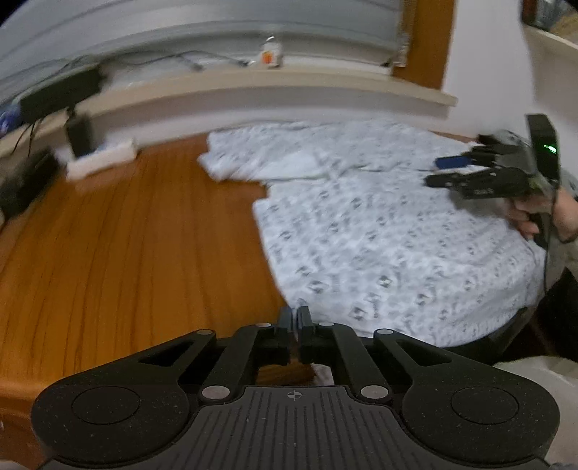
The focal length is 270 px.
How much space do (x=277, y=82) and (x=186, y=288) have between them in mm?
364

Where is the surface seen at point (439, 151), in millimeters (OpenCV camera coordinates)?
(272, -179, 442)

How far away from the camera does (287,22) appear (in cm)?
39.3

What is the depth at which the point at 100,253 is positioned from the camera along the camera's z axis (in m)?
0.217

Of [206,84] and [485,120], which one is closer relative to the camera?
[206,84]

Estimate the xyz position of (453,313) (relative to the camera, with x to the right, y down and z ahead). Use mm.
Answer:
(140, 60, 205)

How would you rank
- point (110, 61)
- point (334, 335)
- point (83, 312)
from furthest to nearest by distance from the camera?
1. point (110, 61)
2. point (83, 312)
3. point (334, 335)

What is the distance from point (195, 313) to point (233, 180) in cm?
18.2

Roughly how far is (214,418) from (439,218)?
12.16 inches

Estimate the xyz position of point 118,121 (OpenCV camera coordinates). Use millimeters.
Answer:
(-312, -219, 365)

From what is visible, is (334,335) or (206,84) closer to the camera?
(334,335)

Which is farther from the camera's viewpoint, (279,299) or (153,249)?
(153,249)

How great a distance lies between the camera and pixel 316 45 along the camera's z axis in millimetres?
460

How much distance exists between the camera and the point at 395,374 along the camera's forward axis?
0.232ft

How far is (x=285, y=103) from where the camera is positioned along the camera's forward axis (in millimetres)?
459

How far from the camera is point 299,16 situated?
389mm

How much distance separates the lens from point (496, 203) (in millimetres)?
330

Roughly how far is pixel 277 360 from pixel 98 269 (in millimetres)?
205

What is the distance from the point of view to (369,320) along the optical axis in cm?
18.9

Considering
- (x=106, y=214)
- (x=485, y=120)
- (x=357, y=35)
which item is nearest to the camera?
(x=106, y=214)

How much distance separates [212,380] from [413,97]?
2.000ft

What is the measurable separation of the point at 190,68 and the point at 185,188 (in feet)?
0.873

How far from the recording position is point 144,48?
338 millimetres
